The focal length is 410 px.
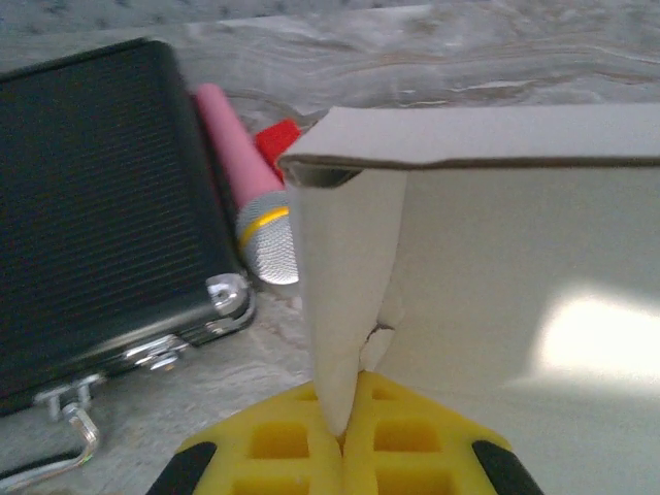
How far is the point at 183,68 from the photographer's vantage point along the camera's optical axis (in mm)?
349

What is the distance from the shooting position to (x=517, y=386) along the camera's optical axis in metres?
0.16

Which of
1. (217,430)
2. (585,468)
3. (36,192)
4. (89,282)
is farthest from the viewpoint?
(36,192)

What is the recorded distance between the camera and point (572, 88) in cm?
33.2

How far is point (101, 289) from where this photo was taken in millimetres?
193

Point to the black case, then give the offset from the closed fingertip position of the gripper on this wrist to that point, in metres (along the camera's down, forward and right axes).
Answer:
(93,196), offset (-0.063, 0.122, -0.130)

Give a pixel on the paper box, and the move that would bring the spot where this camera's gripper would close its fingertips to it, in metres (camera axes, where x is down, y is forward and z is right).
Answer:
(517, 309), offset (-0.012, 0.055, 0.066)

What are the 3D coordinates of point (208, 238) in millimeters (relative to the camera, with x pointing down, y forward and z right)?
(-5, 204, -64)

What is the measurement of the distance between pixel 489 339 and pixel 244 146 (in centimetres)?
19.9

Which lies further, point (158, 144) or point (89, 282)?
point (158, 144)

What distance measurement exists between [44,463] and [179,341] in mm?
101

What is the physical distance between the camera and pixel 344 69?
0.34 m

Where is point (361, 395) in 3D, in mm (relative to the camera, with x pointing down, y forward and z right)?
(29, 79, 5)

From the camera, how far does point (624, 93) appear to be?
32.9 centimetres

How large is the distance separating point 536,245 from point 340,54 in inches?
11.09

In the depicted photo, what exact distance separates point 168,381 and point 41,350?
0.07 metres

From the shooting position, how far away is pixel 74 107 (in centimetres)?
24.2

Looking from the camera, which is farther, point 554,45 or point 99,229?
point 554,45

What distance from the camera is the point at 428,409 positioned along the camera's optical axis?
72mm
